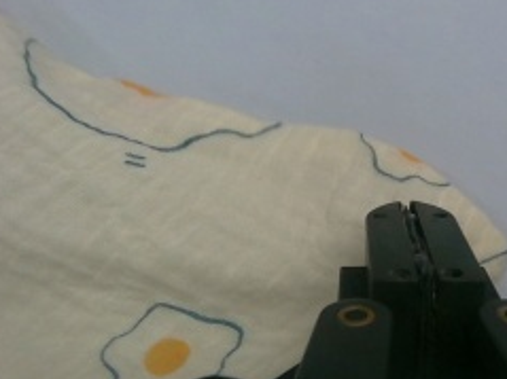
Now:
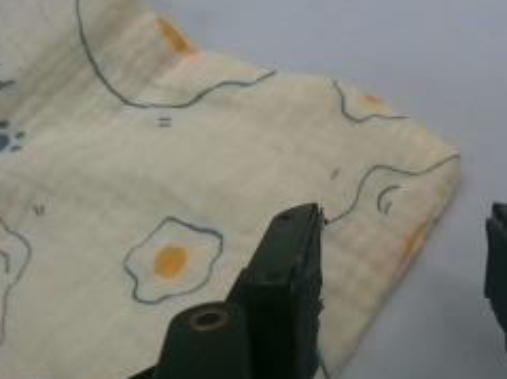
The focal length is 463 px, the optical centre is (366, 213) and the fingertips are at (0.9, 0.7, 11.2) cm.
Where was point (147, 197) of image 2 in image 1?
[127, 276]
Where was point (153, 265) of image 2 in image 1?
[143, 359]
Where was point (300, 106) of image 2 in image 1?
[320, 161]
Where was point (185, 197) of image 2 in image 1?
[184, 278]
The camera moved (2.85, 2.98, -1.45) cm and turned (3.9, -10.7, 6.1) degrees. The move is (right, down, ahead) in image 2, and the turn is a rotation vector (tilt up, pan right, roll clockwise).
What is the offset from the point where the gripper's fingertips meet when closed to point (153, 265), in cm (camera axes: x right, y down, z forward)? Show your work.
Same point in image 1: (143, 359)
Lens distortion: small
With the camera's turn undone = (143, 359) rotated by (-3.9, 10.7, -6.1) degrees = (255, 401)
Parallax in y = 401 - 265 = 136 px
Pixels from centre = 401 - 213 = 188 px
Depth = (focal length × move down - pixels from centre × move ahead) / parallax = (463 × 2.98 - 188 × (-1.45)) / 136 = (1379.74 - (-272.6)) / 136 = 1652.34 / 136 = 12.1 cm
Right of the camera = (x - centre x) × depth / focal length = (153 - 366) × 12.1 / 463 = -5.6 cm
Down from the camera = (y - centre y) × depth / focal length = (265 - 213) × 12.1 / 463 = 1.4 cm
Offset = (right, down, depth) - fingertips = (-5.6, 1.4, 12.1) - (0.9, 0.7, 11.2) = (-6.5, 0.7, 0.9) cm
Between the fingers? no
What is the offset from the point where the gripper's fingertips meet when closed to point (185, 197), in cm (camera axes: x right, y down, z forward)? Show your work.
Same point in image 1: (184, 278)
Lens distortion: small
With the camera's turn undone = (184, 278) rotated by (-3.9, 10.7, -6.1) degrees = (285, 320)
Parallax in y = 320 - 197 = 123 px
Pixels from centre = 320 - 213 = 107 px
Depth = (focal length × move down - pixels from centre × move ahead) / parallax = (463 × 2.98 - 107 × (-1.45)) / 123 = (1379.74 - (-155.15)) / 123 = 1534.89 / 123 = 12.5 cm
Right of the camera = (x - centre x) × depth / focal length = (185 - 366) × 12.5 / 463 = -4.9 cm
Down from the camera = (y - centre y) × depth / focal length = (197 - 213) × 12.5 / 463 = -0.4 cm
Offset = (right, down, depth) - fingertips = (-4.9, -0.4, 12.5) - (0.9, 0.7, 11.2) = (-5.8, -1.1, 1.3) cm
Between the fingers? no
